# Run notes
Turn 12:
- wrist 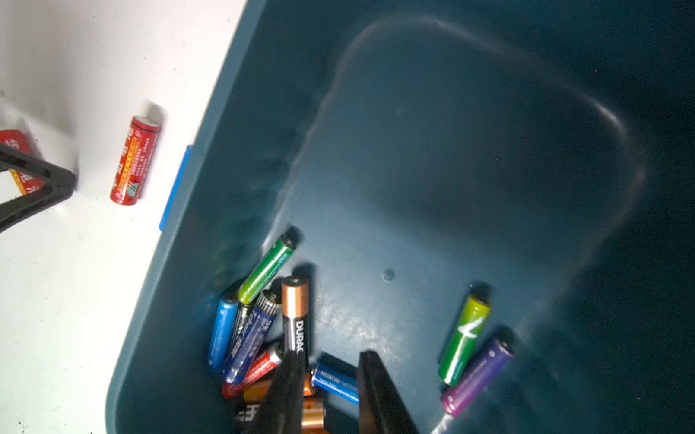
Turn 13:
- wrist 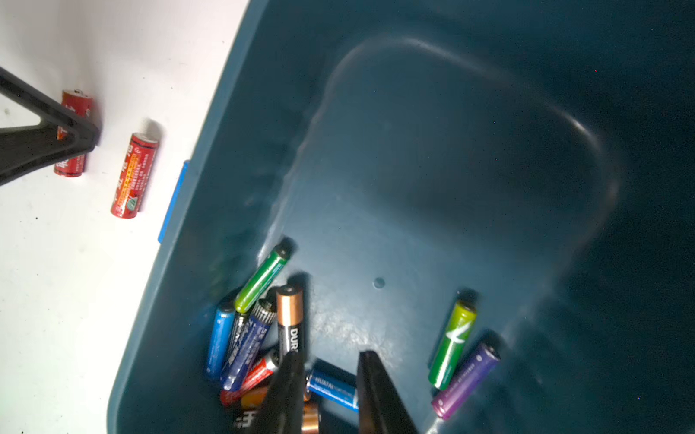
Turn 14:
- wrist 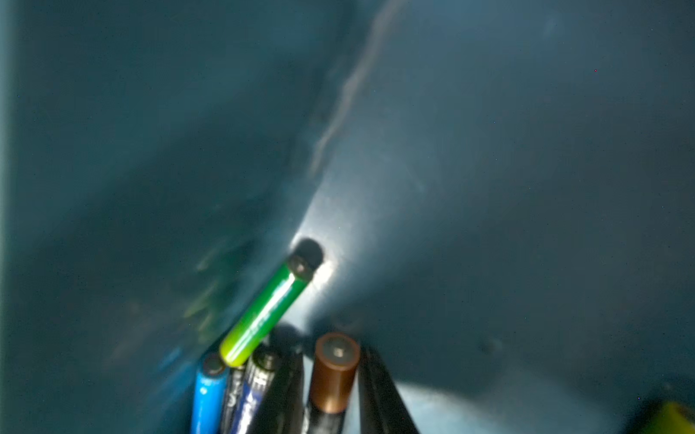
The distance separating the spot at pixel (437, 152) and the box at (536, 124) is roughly 21 mm.
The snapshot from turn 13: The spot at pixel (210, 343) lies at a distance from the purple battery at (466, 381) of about 139 mm.
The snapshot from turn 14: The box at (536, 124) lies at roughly 69 mm from the camera.
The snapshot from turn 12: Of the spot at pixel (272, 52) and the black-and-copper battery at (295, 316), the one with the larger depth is the black-and-copper battery at (295, 316).
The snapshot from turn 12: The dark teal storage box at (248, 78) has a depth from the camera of 87 mm.
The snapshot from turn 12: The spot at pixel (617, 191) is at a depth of 132 mm.
